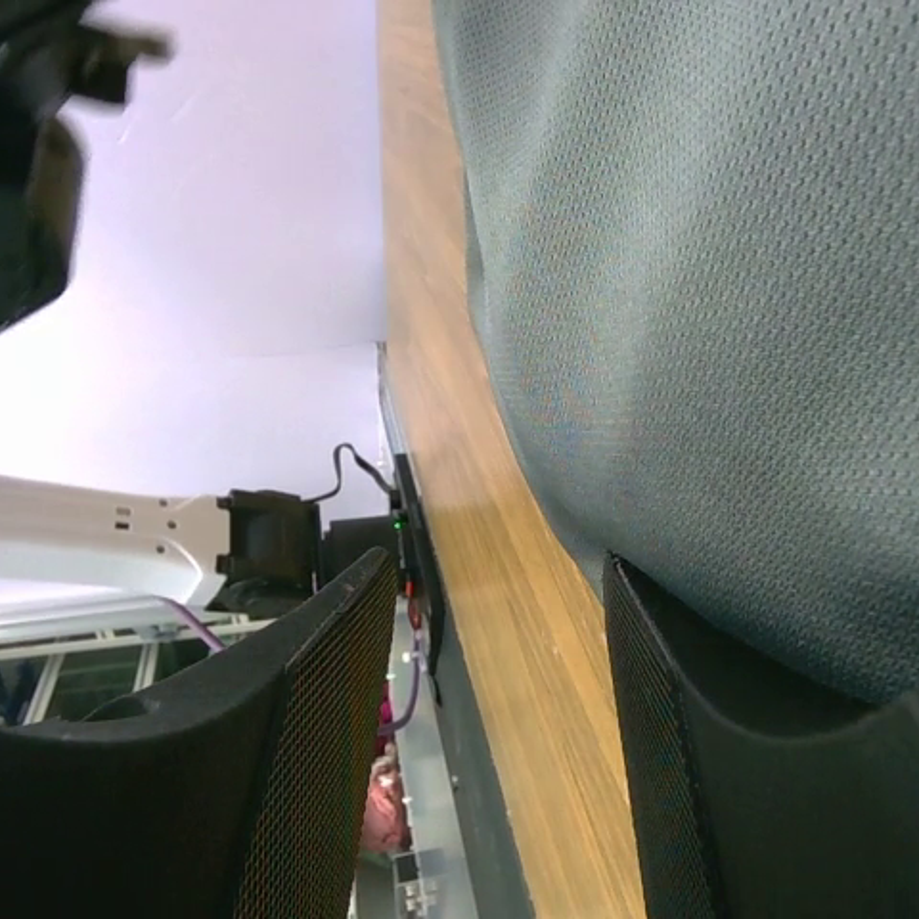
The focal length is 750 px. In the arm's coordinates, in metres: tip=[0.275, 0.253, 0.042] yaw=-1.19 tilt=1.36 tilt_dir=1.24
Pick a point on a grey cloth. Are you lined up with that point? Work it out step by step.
Grey cloth: pixel (803, 247)
Spot straight below the gripper: (583, 554)
Gap right in the picture ~ 0.066 m
Gap up in the picture ~ 0.053 m
Picture right, in the arm's axes = (cos(yaw), sin(yaw)) = (cos(-1.19), sin(-1.19)) = (0.372, -0.928)
Picture up, in the arm's axes = (-sin(yaw), cos(yaw)) = (0.928, 0.372)
Move = gap right * picture right + gap up * picture up = 0.066 * (0.372, -0.928) + 0.053 * (0.928, 0.372) = (0.074, -0.042) m
New position = tip + move = (0.275, 0.253) + (0.074, -0.042) = (0.349, 0.211) m
Distance to move = sqrt(0.074**2 + (-0.042)**2) = 0.085 m
Lined up (within 0.02 m)? 0.085 >= 0.02, so no
